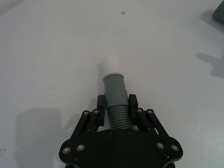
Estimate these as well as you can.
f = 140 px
- Find the distance between point <90, 99> and the camera. Roughly is fine.
- Somewhere near 171 mm.
- Determine the distance from point <196, 63> to the table at <52, 52>. Roughly is fine.
- approx 194 mm
- 100 mm: is point <13, 105> farther than that from the camera? (Y/N)
- Y
- Compute the depth of the table at <52, 52> in camera coordinates. Roughly is fine.
- 193 mm from the camera.
- How far away does point <186, 64> sit from the point where this was shot? Roughly is fine.
- It's roughly 178 mm from the lens.
